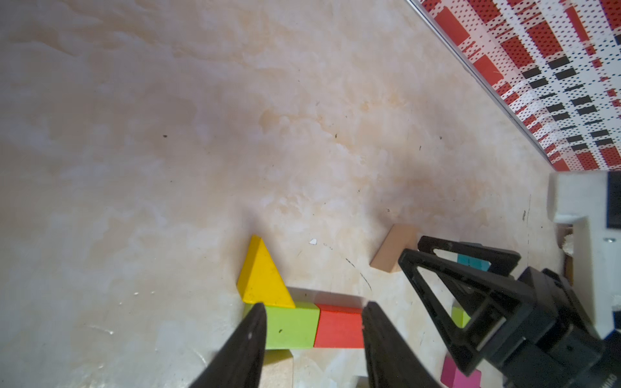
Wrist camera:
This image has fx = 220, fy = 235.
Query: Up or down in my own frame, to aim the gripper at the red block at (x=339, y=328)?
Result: down
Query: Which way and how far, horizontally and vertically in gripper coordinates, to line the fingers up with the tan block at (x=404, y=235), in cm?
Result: 10.0cm right; 6.1cm down
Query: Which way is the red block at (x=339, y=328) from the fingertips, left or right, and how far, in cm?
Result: 2.3cm right
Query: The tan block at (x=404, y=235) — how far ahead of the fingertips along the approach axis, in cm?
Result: 13.2cm
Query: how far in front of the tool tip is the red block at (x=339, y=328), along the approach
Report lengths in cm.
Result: 6.0cm
